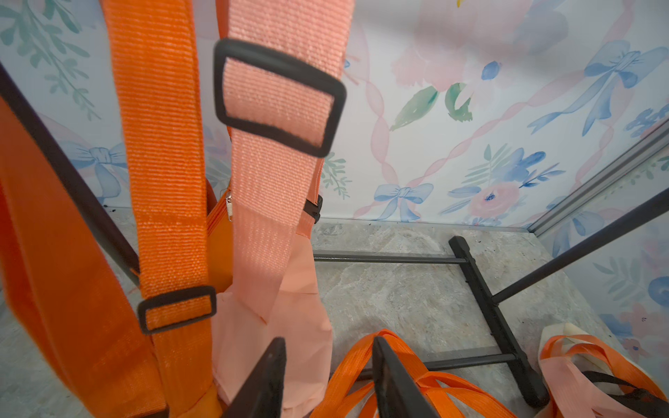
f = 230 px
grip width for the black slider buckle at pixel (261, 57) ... 1 inch
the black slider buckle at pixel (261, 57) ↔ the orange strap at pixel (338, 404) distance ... 14 inches
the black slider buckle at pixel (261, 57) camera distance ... 3 inches
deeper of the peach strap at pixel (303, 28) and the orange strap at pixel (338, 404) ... The orange strap
